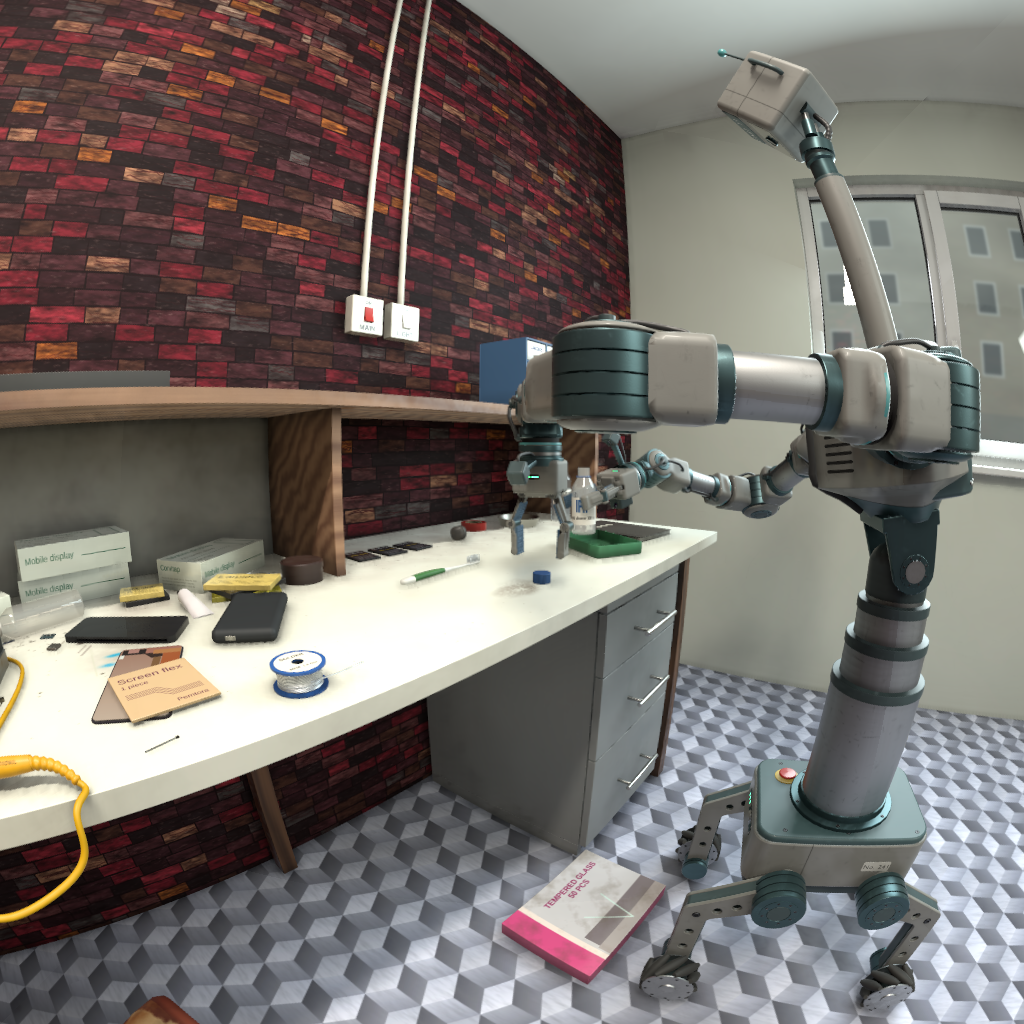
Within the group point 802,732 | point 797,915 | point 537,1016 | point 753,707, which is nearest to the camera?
point 797,915

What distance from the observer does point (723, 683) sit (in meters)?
1.90

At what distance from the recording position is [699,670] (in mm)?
2037

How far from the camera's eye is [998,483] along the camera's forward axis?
1.21 meters

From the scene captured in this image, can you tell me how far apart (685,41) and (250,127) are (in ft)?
5.23

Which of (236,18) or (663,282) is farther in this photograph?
(663,282)

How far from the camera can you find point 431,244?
3.837 feet

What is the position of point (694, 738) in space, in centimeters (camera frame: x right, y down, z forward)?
(62.5, 77.6, 151.1)

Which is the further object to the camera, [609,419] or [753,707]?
[753,707]

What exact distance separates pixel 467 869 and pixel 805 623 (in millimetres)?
1570

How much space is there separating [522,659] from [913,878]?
1169 millimetres

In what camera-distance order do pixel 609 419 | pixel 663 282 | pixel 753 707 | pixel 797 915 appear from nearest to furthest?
pixel 609 419 → pixel 797 915 → pixel 753 707 → pixel 663 282

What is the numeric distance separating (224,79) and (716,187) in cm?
193.6

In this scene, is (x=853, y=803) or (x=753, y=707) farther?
(x=753, y=707)

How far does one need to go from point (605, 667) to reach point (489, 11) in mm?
2077

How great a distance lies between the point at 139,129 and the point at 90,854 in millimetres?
1406

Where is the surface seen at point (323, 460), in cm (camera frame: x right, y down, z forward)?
(-30.2, -8.2, 75.8)

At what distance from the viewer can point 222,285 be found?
773 millimetres

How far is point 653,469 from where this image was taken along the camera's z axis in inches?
38.77

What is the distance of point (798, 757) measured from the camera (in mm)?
1312

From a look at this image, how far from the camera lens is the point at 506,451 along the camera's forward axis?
149.5 cm

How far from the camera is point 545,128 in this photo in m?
1.49

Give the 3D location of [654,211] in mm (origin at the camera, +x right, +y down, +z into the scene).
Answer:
(655, -1381, 1944)
